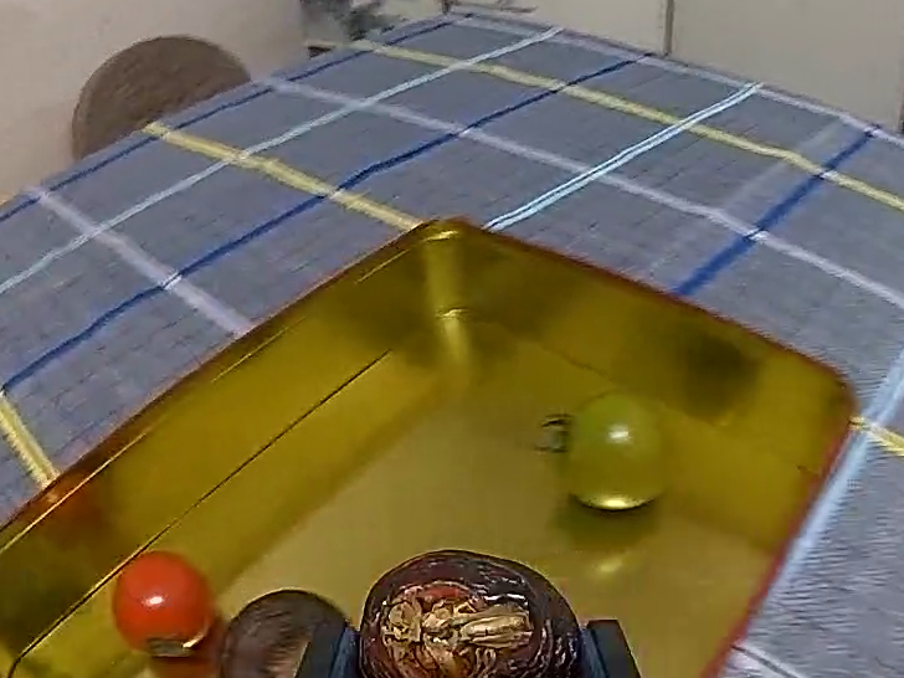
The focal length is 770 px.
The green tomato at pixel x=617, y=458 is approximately 0.03 m in width.
